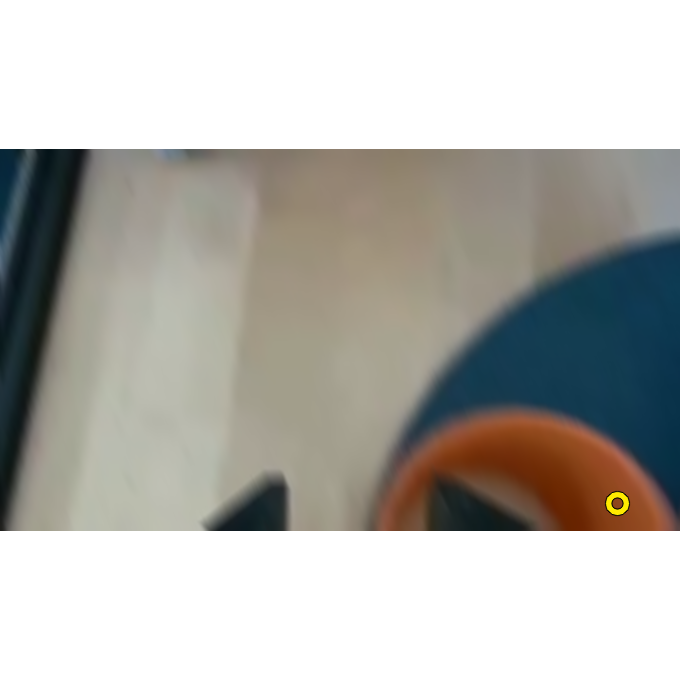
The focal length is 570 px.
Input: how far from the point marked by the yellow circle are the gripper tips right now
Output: around 12.1 centimetres
